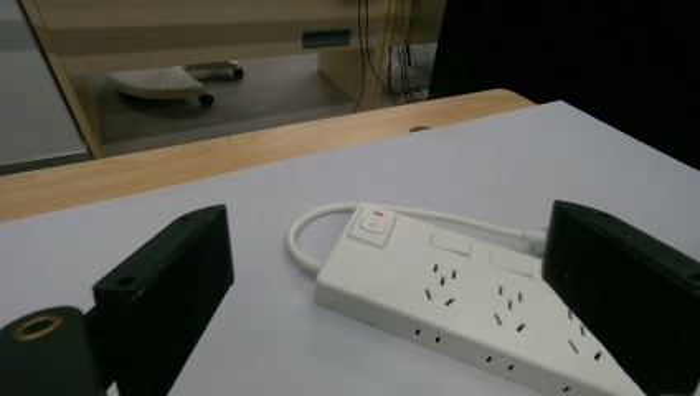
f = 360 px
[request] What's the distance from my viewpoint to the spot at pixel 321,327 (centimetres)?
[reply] 22.7
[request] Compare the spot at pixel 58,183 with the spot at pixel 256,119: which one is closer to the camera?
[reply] spot at pixel 58,183
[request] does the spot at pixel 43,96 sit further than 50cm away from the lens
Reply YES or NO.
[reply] YES
